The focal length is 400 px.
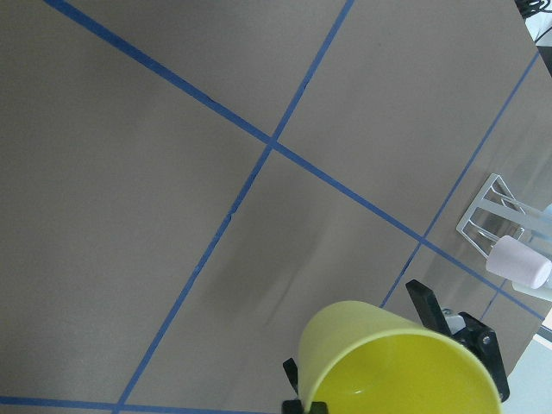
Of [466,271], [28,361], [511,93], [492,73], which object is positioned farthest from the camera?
[466,271]

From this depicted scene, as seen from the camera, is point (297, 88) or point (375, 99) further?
point (375, 99)

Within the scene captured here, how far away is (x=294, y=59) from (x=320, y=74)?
4.3cm

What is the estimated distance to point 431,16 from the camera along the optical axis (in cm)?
55.8

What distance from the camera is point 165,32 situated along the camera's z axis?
1.280 feet

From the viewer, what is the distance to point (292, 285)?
23.86 inches

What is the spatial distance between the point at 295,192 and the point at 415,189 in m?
0.246

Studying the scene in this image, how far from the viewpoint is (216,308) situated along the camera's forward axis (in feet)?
1.788

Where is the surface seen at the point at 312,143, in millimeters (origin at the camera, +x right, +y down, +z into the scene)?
(48, -87, 531)

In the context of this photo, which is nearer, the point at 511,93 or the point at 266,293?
the point at 266,293

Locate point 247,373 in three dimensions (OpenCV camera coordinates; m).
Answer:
(-0.046, 0.256, 0.623)

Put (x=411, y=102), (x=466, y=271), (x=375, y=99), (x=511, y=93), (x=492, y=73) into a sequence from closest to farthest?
(x=375, y=99), (x=411, y=102), (x=492, y=73), (x=511, y=93), (x=466, y=271)

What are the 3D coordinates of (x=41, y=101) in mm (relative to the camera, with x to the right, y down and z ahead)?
(-210, -97, 358)

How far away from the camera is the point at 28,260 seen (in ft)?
1.312

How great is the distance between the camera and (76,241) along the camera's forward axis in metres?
0.417

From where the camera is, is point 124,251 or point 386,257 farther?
point 386,257

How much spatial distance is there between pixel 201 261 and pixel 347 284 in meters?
0.276

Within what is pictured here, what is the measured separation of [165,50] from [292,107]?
16.6 cm

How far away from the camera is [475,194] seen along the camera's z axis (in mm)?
777

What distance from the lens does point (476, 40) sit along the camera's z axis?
0.623 meters

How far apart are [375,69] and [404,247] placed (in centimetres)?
32.7

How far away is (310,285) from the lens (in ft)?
2.051

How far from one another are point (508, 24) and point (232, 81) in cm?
49.7
